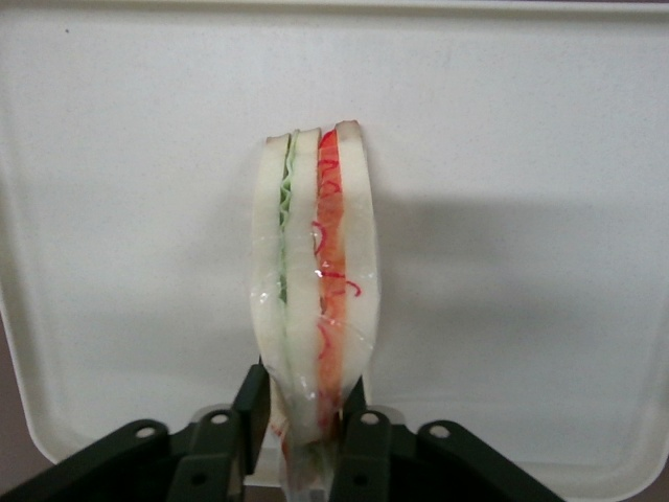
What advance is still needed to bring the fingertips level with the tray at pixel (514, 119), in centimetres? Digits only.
5

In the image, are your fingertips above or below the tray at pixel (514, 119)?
below

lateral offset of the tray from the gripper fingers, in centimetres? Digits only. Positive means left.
-10

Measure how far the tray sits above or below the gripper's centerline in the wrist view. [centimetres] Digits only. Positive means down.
-11

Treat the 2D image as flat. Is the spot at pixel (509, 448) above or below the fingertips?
below

